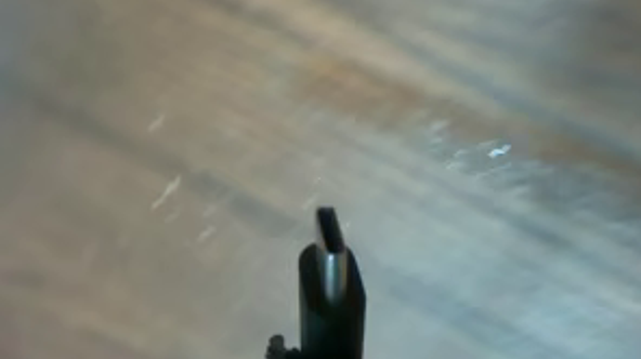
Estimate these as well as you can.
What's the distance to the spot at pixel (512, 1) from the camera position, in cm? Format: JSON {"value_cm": 16.1}
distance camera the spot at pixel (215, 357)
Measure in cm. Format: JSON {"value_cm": 27.0}
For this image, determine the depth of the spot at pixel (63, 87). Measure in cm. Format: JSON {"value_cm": 24.9}
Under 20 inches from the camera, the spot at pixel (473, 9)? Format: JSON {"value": true}
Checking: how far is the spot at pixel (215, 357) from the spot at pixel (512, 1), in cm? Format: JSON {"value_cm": 17.5}
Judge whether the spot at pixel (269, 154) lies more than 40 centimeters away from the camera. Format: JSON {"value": false}
